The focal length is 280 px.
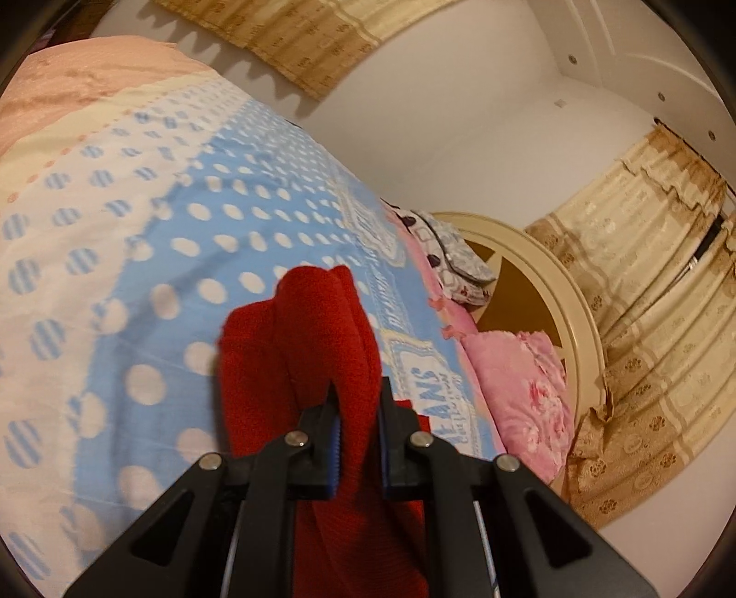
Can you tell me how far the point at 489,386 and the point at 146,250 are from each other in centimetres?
85.1

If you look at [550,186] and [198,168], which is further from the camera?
[550,186]

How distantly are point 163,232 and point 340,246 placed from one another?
352 mm

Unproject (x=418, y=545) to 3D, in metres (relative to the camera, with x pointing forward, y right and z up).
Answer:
(0.076, 0.022, -0.085)

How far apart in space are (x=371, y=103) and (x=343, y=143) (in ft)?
1.17

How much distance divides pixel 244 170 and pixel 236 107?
1.256 ft

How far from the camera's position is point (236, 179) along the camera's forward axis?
37.1 cm

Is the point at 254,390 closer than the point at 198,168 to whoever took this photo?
Yes

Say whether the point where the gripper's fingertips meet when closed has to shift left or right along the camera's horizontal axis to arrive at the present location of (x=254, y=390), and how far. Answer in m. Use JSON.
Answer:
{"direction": "left", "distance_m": 0.060}

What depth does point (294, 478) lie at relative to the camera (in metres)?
0.07

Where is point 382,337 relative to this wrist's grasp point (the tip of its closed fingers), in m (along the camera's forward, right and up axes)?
(0.320, 0.037, -0.004)

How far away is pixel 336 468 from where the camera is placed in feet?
0.24

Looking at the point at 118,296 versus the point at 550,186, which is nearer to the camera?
the point at 118,296

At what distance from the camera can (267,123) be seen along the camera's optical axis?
686 millimetres

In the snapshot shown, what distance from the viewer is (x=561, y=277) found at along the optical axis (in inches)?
41.46

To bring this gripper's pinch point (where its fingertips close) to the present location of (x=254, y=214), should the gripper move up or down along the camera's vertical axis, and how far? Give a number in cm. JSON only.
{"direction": "up", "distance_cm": 17.7}

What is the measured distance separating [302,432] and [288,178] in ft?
1.90

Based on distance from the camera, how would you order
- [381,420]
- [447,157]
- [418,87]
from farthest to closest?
[447,157]
[418,87]
[381,420]

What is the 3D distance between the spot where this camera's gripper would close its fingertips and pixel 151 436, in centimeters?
14.1

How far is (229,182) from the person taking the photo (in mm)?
354

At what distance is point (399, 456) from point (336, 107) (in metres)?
1.99

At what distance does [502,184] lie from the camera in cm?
141.8

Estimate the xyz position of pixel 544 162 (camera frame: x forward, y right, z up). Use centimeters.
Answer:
(124.5, 112.8, 92.2)

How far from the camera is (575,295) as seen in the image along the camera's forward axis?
0.98 meters

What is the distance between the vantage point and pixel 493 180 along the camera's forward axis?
4.831 feet

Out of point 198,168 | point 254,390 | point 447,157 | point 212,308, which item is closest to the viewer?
point 254,390

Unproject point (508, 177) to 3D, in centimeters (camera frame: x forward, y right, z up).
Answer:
(140.1, 91.3, 83.8)
